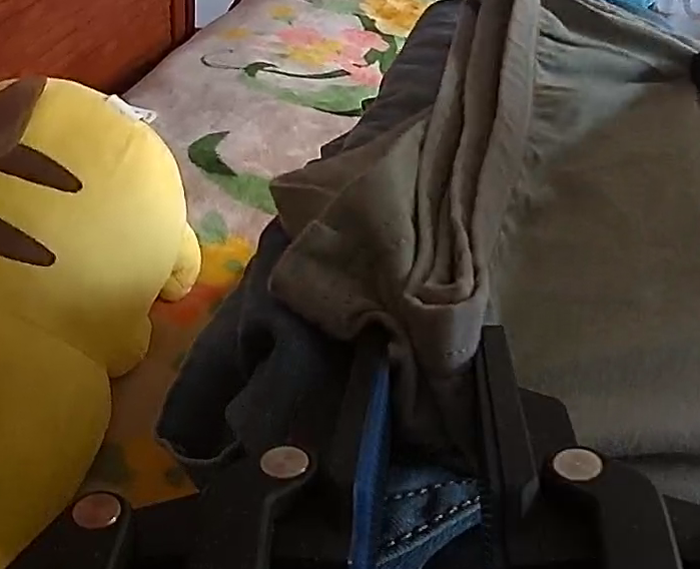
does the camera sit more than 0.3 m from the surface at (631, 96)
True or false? false
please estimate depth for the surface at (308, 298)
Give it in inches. approximately 4.6 in
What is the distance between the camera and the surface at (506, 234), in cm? approximately 15.2 cm
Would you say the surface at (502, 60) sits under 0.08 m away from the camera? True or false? false
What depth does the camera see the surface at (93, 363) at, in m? approximately 0.426 m
